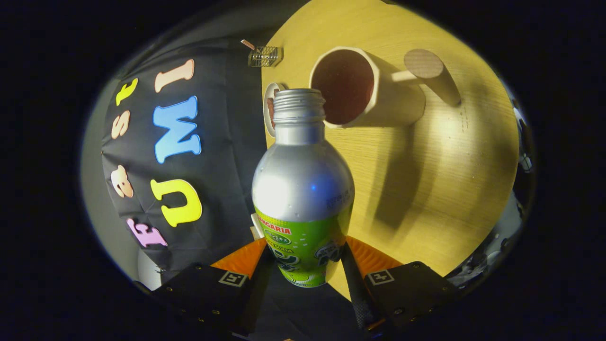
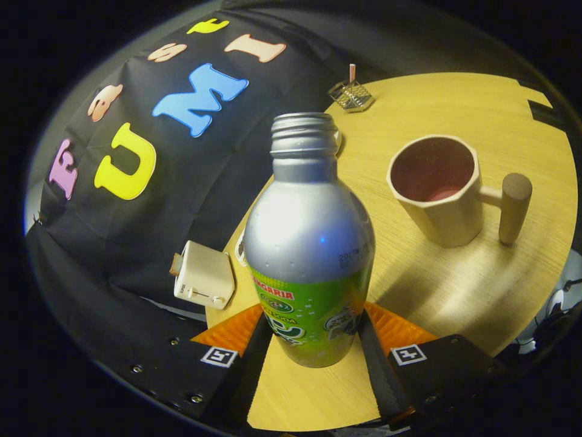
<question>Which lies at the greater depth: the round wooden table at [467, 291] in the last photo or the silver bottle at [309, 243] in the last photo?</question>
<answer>The more distant is the round wooden table.</answer>
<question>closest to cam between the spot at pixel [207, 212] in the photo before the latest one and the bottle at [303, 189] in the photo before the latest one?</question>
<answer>It's the bottle at [303, 189] in the photo before the latest one.</answer>
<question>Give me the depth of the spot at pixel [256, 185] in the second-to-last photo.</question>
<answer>I'd estimate 85 millimetres.</answer>
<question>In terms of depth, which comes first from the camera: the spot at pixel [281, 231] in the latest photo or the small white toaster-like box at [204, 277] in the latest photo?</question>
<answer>The spot at pixel [281, 231] in the latest photo, I think.</answer>
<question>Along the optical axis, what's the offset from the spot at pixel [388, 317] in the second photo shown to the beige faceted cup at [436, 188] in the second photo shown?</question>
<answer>About 74 millimetres.</answer>
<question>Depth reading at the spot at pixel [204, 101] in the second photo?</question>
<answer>Depth: 587 millimetres.</answer>
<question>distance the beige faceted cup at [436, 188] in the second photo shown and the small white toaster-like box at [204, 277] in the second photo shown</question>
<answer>Roughly 503 millimetres in a straight line.</answer>
